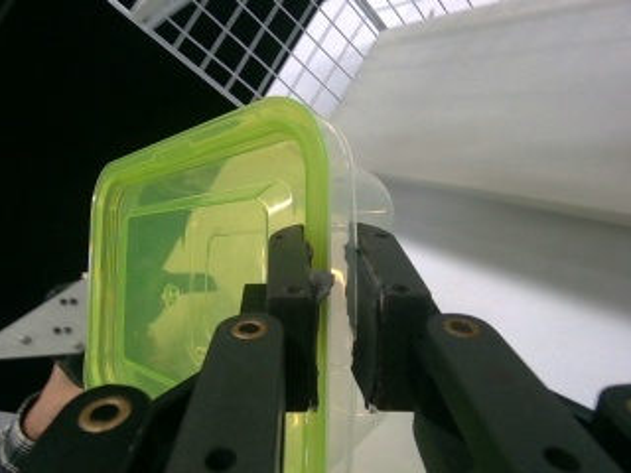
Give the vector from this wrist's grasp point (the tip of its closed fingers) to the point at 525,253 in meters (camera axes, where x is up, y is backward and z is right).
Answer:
(-0.003, -0.124, 0.110)

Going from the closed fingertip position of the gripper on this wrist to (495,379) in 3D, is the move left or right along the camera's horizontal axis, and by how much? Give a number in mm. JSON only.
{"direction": "right", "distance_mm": 22}

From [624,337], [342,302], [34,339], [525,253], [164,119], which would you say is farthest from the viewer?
[164,119]

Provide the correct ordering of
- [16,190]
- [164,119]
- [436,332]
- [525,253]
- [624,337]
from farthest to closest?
[164,119] → [16,190] → [525,253] → [624,337] → [436,332]

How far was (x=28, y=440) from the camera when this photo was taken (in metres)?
0.36

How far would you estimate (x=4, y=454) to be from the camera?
1.203 ft

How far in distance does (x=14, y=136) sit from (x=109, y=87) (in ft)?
0.81

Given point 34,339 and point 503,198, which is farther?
point 34,339

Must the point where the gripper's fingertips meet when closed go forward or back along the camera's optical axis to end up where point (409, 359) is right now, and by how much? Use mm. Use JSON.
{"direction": "back", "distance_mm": 35}

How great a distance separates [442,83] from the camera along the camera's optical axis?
0.32 metres

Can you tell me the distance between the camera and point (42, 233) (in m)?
1.05

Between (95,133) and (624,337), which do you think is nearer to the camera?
(624,337)

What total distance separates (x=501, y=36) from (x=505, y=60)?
25 millimetres

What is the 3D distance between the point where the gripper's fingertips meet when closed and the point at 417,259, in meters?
0.18

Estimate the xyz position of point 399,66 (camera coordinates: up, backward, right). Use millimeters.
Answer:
(146, -371, 71)

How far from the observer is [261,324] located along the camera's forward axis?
73 mm

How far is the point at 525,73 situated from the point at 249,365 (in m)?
0.28

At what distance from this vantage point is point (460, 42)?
329mm

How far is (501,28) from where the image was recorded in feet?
1.00

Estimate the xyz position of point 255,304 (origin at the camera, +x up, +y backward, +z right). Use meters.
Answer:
(-0.014, -0.091, -0.013)

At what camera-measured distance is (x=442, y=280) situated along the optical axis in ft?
0.87

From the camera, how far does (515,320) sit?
22.4cm

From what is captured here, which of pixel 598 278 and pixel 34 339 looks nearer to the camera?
pixel 598 278

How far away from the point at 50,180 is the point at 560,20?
1.11m

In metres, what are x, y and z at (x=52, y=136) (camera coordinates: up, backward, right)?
(0.242, -1.000, -0.640)

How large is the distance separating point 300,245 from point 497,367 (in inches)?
1.93

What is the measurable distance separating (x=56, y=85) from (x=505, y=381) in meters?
1.18
